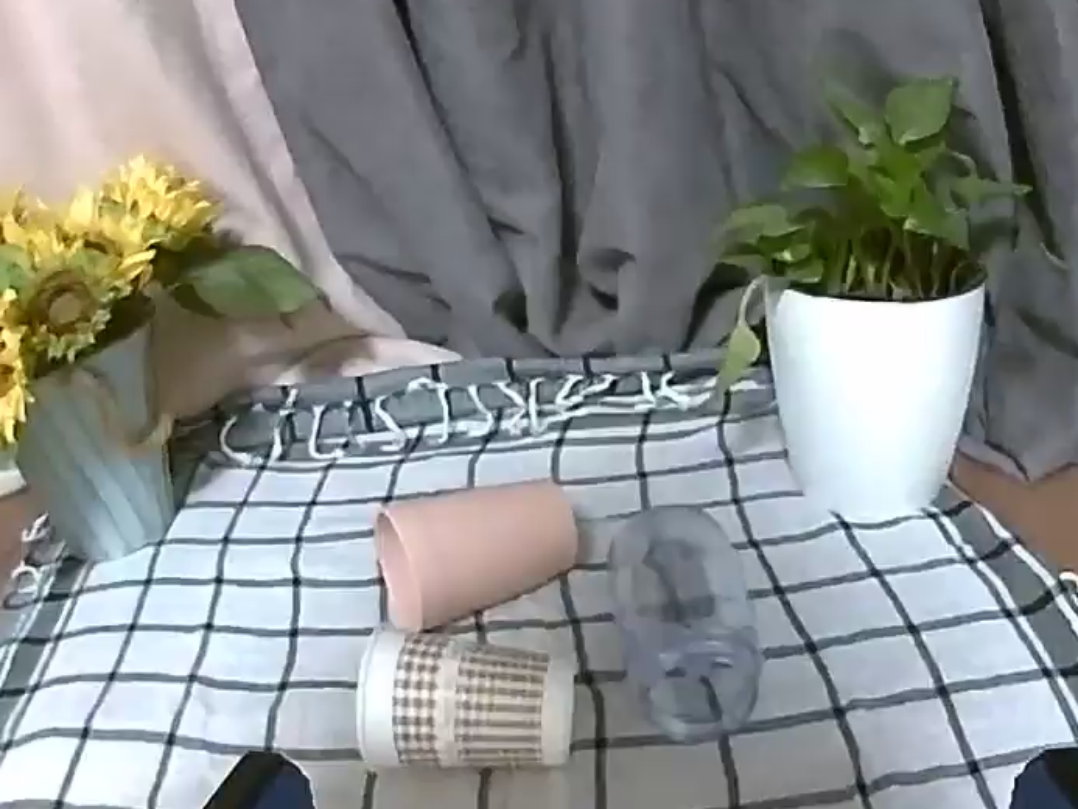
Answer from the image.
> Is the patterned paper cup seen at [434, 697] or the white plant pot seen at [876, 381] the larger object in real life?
white plant pot
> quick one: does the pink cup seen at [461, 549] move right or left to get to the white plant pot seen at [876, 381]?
right
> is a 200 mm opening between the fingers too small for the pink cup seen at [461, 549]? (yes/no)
no
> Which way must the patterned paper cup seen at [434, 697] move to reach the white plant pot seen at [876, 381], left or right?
right
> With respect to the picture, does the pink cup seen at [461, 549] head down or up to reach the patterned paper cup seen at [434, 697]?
down
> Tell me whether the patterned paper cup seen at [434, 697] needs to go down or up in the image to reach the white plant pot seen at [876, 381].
up
